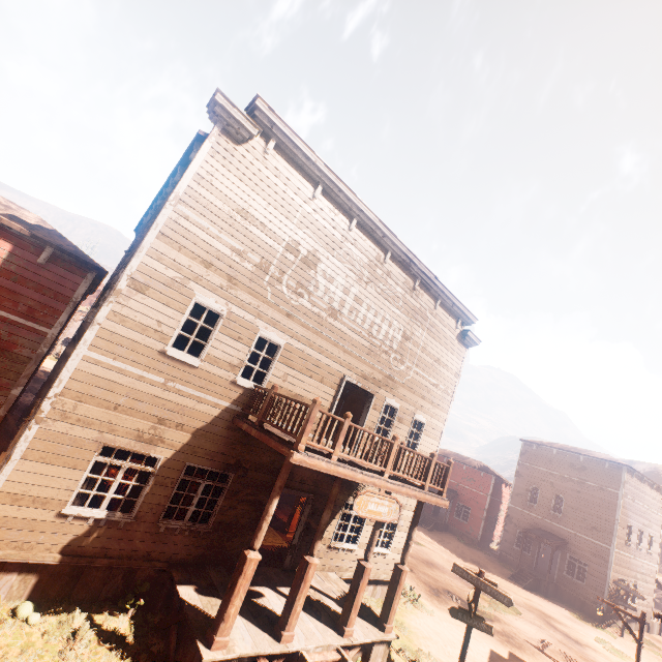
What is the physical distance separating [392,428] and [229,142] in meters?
11.2

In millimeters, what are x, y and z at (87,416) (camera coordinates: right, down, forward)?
(-5301, 1857, 7203)

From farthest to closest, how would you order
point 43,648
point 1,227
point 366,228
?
point 366,228
point 1,227
point 43,648

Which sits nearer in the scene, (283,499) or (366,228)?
(366,228)

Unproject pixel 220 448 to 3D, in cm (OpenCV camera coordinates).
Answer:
(-300, 320, 902)

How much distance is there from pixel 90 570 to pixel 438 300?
14.2 metres

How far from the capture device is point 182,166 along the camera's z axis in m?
10.3

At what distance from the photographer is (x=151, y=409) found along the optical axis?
26.2 ft

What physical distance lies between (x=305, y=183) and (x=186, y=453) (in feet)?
28.0

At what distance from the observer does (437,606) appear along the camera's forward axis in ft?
49.0

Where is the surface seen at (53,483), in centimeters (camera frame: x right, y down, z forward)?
(-578, 318, 689)

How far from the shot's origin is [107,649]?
6.52 meters

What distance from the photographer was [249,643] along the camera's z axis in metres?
6.72

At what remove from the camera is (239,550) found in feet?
31.0

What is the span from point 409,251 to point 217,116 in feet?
25.9

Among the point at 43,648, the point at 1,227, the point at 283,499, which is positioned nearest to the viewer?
the point at 43,648

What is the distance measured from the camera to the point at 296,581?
753cm

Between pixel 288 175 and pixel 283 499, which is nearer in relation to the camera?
pixel 288 175

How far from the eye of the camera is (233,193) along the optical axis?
356 inches

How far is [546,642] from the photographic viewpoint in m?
16.1

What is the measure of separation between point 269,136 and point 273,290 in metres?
4.45

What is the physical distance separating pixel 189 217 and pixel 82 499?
22.8ft

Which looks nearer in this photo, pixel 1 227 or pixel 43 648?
pixel 43 648
